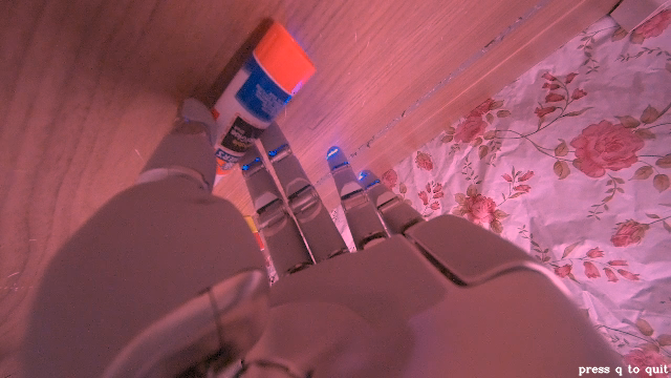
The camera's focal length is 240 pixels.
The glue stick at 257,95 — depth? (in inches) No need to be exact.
Around 4 inches.
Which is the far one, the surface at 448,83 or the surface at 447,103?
The surface at 447,103 is further.
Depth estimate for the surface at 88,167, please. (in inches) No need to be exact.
The surface at 88,167 sits about 5 inches away.
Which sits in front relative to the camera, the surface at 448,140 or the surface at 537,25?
Closer: the surface at 537,25
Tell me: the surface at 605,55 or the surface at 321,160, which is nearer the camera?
Closer: the surface at 321,160
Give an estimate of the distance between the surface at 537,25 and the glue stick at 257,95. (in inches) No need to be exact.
Around 15 inches, point to point.
